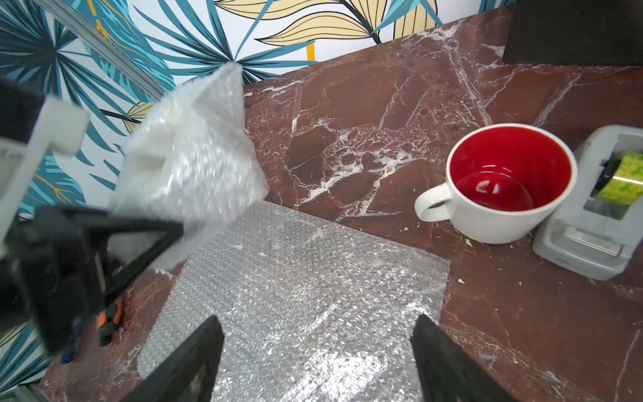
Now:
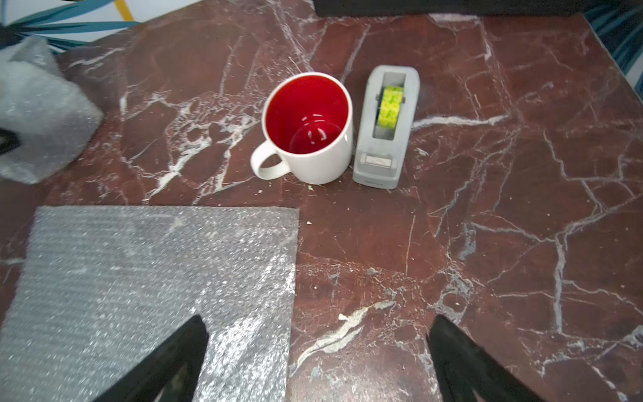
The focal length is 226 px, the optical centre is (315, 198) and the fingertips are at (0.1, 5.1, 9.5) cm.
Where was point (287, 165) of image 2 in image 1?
[450, 212]
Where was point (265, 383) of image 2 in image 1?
out of view
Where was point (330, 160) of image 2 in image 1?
[516, 223]
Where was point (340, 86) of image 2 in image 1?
[563, 146]
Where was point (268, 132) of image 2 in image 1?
[451, 177]
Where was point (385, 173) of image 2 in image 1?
[602, 260]
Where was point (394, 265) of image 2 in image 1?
[592, 386]
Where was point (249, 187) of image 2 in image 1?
[394, 221]
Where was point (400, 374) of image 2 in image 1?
out of view
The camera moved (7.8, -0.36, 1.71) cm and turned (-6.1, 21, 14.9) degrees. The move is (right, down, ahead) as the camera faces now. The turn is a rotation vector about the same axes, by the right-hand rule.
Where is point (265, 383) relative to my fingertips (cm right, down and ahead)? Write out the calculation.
In image 1: out of view, so can't triangulate
Depth by eye ~ 23.5 cm
Right of the camera ~ -5.2 cm
Down from the camera ~ 18.0 cm
Offset = (right, down, depth) - fingertips = (-5.2, 18.0, 23.5) - (0.1, 5.1, 9.5) = (-5.3, 12.9, 14.0) cm
Would the fingertips close on that exact spot? no
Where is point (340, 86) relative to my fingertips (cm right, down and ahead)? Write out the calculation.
In image 1: (563, 146)
Lens distortion: small
With the camera's turn undone = (563, 146) rotated by (6.1, -21, -14.9) degrees = (416, 96)
Shift in x = 416 - 340 = 76 px
Pixels from centre = 416 - 315 = 101 px
Depth = (focal length * move right - pixels from centre * move ahead) / shift = (226 * 7.8 - 101 * 1.71) / 76 = (1762.8 - 172.71) / 76 = 1590.09 / 76 = 20.9 cm
Right of the camera ~ 2.3 cm
Down from the camera ~ -9.6 cm
Offset = (right, down, depth) - fingertips = (2.3, -9.6, 20.9) - (0.1, 5.1, 9.5) = (2.2, -14.7, 11.4) cm
Would the fingertips close on that exact spot? no
